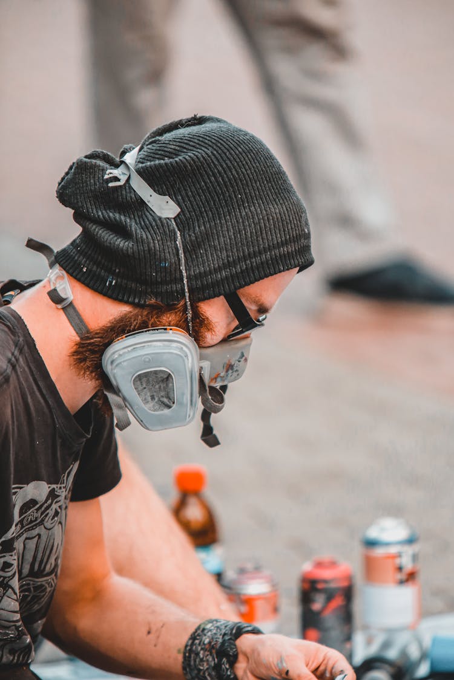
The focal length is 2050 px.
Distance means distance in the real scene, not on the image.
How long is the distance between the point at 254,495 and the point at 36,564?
5293 mm

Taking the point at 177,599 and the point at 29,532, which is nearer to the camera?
the point at 29,532

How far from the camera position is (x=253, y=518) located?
8.70 metres

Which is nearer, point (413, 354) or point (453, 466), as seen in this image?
point (453, 466)

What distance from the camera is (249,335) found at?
13.1 ft

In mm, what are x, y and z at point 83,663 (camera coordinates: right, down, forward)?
(-369, 835, 5289)

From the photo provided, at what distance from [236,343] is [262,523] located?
470 cm

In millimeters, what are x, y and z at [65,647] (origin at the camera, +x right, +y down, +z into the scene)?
(-368, 701, 4668)

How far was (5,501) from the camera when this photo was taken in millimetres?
3586

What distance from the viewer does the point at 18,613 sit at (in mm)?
3854

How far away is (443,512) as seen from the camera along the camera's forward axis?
8648mm

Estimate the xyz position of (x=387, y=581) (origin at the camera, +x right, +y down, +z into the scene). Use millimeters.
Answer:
(430, 648, 5508)

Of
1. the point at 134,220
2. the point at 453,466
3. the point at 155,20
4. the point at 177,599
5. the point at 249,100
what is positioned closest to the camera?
the point at 134,220

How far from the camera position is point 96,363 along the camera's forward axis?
11.9 ft

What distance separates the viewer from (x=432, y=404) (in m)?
10.9

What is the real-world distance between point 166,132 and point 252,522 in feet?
15.9

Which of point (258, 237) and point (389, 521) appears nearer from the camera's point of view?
point (258, 237)

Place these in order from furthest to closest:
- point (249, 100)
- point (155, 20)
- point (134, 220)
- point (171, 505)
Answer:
point (249, 100) > point (155, 20) > point (171, 505) > point (134, 220)

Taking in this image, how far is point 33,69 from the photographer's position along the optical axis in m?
23.7

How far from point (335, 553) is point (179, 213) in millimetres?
4511

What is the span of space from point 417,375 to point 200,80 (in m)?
11.5

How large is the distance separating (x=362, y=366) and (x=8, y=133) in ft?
30.4

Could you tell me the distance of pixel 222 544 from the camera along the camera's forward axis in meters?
8.11
